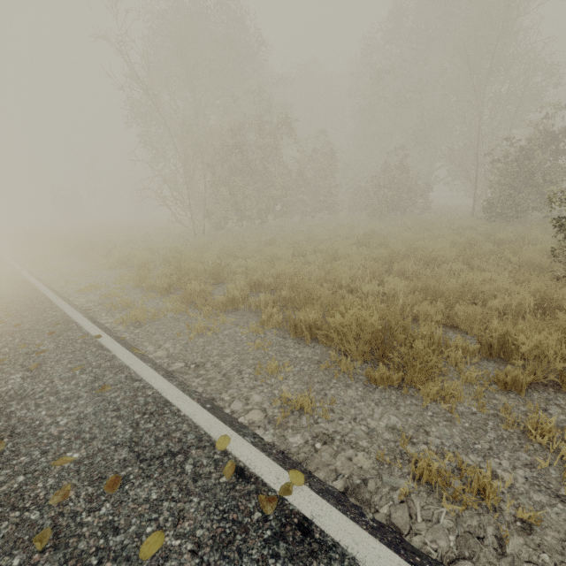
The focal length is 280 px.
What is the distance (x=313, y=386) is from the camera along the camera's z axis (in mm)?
3229

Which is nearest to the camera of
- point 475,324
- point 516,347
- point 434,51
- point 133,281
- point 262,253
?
point 516,347

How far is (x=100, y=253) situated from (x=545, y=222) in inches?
754

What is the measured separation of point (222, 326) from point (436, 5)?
24135mm

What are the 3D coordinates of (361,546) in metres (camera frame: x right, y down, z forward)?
(0.45, 1.50, 1.62)

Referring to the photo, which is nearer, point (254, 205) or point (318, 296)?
point (318, 296)

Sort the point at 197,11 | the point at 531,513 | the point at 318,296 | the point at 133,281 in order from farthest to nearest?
the point at 197,11 > the point at 133,281 > the point at 318,296 > the point at 531,513

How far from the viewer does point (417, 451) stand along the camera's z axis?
92.8 inches

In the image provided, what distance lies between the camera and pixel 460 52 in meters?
14.9

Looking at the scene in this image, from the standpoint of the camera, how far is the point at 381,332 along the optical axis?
3.54 m

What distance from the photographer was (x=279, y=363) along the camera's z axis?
146 inches

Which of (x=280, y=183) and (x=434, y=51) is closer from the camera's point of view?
(x=280, y=183)

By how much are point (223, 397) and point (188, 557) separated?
1554 mm

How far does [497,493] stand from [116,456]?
2793 mm

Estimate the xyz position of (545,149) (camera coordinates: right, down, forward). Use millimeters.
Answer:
(11893, -6077, 12836)

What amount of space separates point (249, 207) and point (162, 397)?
14.9 m

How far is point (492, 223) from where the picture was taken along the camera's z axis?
1320 cm

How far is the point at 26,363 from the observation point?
12.0 feet

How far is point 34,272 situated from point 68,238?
744 centimetres

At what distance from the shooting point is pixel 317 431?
2.61 metres
